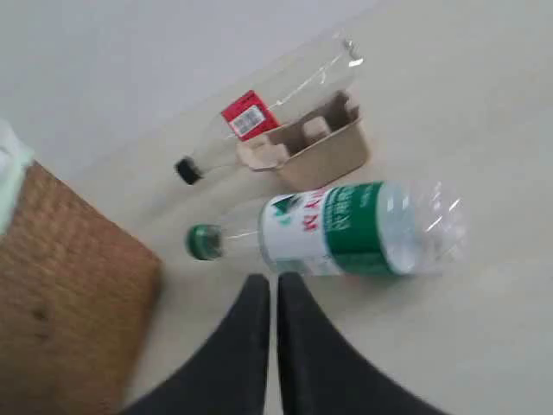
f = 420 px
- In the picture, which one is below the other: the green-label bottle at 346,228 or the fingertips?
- the fingertips
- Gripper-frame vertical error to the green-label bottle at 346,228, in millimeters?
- down: 47 mm
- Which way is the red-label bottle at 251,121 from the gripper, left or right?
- left
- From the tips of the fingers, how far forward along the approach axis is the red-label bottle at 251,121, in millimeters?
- about 359 mm
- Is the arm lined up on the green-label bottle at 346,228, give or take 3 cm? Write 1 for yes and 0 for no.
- 0
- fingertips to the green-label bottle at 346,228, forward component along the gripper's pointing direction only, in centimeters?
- about 14.6 cm
